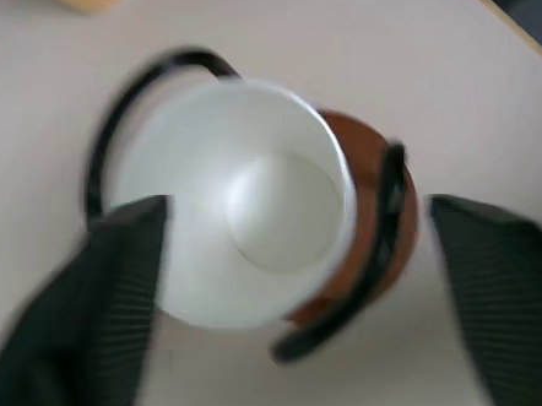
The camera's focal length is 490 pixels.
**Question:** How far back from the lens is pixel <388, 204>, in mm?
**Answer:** Roughly 137 mm

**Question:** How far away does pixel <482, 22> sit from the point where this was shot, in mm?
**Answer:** Roughly 234 mm

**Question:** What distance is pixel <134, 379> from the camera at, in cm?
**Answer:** Roughly 8.1 cm

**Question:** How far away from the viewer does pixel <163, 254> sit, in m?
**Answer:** Roughly 0.102 m

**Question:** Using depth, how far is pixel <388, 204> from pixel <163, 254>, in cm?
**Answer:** Roughly 6.6 cm

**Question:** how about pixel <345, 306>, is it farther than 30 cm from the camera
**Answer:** No

